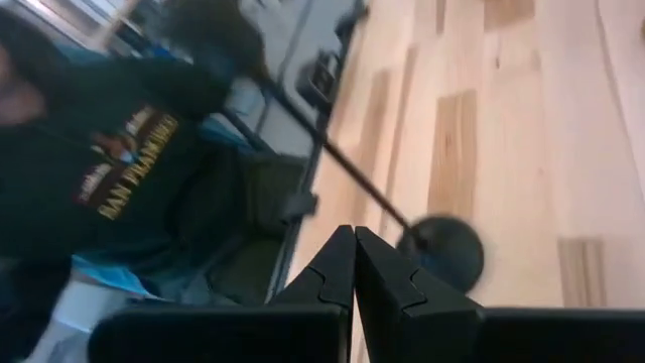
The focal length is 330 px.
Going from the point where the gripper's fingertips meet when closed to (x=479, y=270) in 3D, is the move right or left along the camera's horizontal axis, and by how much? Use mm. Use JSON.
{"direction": "right", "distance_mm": 100}

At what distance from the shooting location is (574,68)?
26.2 cm

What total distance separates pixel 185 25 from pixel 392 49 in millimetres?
361

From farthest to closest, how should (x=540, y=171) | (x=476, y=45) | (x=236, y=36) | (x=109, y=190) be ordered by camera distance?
(x=109, y=190)
(x=476, y=45)
(x=540, y=171)
(x=236, y=36)

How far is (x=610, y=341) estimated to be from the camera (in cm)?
3.7

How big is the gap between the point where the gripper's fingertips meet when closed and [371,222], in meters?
0.205

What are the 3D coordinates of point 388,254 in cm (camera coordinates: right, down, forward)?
(1.7, 1.8, 8.3)

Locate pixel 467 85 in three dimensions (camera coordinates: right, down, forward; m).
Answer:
(0.141, -0.097, 0.320)

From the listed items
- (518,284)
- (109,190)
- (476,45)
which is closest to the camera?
(518,284)

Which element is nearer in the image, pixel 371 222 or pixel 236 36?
pixel 236 36

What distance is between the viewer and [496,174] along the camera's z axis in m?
0.259

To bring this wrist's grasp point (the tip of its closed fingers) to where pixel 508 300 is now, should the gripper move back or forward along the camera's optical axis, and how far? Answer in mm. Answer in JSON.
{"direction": "forward", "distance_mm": 105}

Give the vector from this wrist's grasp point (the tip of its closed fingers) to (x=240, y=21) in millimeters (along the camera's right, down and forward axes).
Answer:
(-40, -76, 7)

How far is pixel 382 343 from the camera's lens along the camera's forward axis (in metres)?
0.072

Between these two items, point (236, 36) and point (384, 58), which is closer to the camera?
point (236, 36)

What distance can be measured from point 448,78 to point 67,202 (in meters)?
0.505

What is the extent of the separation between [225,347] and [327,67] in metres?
0.445

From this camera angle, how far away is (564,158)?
0.234 meters

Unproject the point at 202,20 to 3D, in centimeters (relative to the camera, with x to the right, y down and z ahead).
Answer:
(-4.0, -5.5, 11.0)

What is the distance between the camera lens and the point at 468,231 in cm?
24.9

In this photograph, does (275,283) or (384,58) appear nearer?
(275,283)

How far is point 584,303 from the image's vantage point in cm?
19.1

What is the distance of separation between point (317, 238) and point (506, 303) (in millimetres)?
180

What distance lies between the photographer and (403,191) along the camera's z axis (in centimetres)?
30.6

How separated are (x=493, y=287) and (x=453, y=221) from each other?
0.057 meters

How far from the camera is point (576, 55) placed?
267mm
